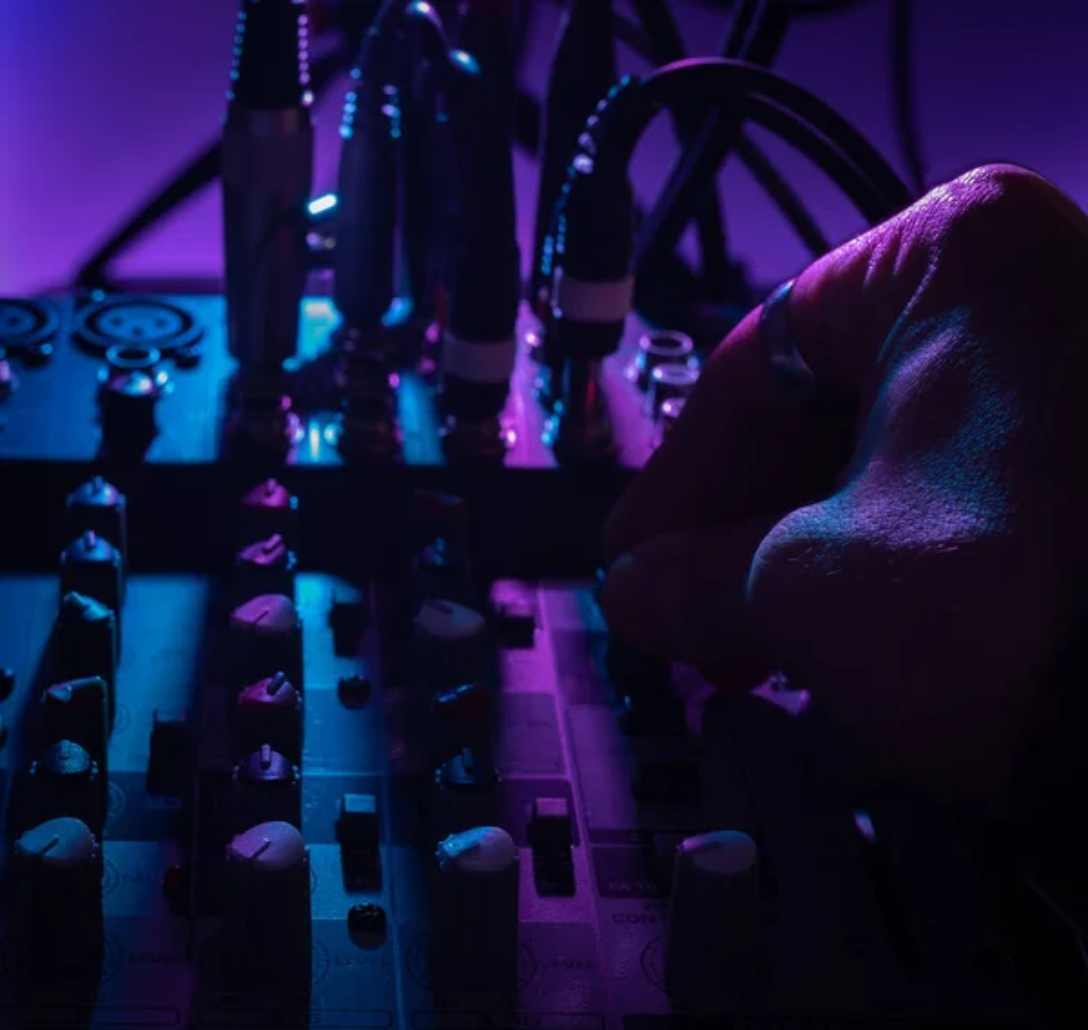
Depth comparison between the spot at pixel (100, 448) and the rotary control at pixel (713, 920): which is farther? -> the spot at pixel (100, 448)
Compute the depth of the spot at pixel (494, 53) in camera coordinates. -> 40.3 centimetres
Measure how far the rotary control at pixel (713, 920) and the spot at pixel (100, 448) are from each other. -> 12.4 centimetres
Calculate the distance from the spot at pixel (494, 53) to the spot at pixel (204, 689). -> 12.3 centimetres
What depth would a depth sensor at the camera report for the spot at pixel (204, 689)? -> 33.2 centimetres
Does the gap between the lens and the spot at pixel (383, 824) exceed 40 centimetres? -> no
